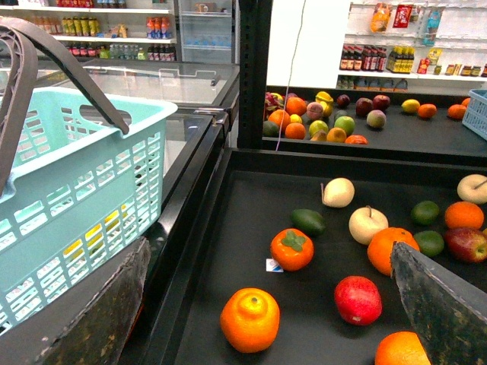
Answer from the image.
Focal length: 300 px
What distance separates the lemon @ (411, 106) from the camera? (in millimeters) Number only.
1522

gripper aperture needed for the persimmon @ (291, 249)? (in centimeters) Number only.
8.6

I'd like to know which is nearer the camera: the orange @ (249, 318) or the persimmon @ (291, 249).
orange

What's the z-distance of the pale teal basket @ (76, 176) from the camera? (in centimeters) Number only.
29.3

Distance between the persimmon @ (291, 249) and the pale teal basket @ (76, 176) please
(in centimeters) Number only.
42.3

